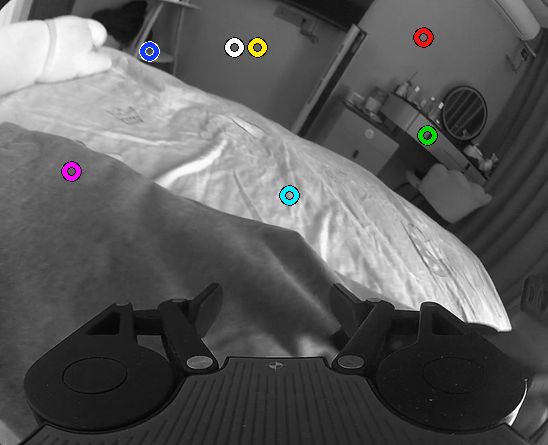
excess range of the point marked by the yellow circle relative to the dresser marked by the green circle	19 centimetres.
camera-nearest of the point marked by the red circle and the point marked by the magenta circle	The point marked by the magenta circle.
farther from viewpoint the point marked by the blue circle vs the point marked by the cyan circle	The point marked by the blue circle.
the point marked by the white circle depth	142 centimetres.
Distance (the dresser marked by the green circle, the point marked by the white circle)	136 centimetres.
